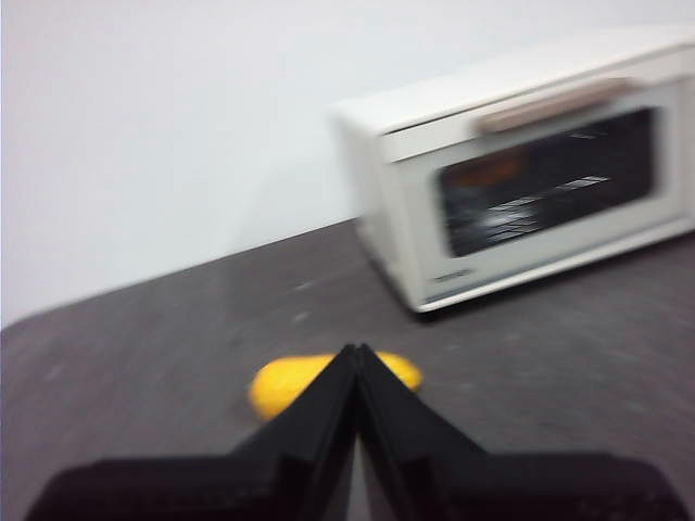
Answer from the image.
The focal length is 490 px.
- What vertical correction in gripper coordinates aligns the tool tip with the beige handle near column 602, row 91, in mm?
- Go 60 millimeters up.
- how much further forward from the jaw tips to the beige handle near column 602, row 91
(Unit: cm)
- Approx. 30.9 centimeters.
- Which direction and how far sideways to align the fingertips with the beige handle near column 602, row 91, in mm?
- For the beige handle near column 602, row 91: 193 millimeters right.
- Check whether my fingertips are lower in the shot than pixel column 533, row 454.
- No.
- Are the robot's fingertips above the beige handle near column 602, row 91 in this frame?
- No.
